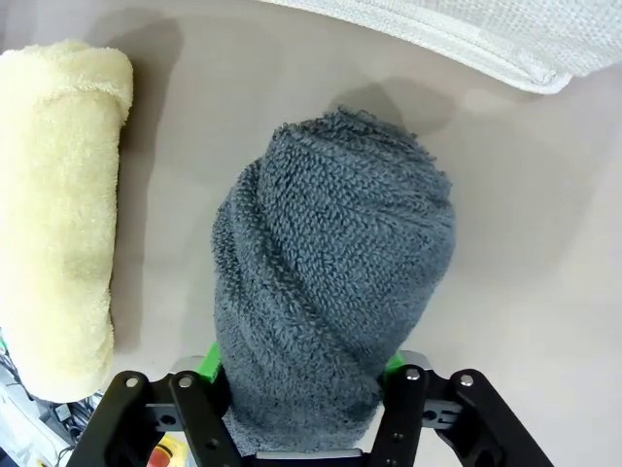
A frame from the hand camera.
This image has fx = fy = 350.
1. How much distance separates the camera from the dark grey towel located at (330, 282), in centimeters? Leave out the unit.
9.1
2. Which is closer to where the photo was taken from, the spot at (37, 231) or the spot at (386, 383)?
spot at (386, 383)
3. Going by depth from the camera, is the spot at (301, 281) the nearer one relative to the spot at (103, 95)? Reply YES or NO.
YES.
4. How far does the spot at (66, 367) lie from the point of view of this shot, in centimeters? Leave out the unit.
16.4
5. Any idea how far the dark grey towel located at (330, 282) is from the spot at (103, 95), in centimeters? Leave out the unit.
12.5
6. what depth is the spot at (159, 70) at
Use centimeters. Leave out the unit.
15.0
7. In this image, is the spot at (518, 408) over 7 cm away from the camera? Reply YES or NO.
YES.
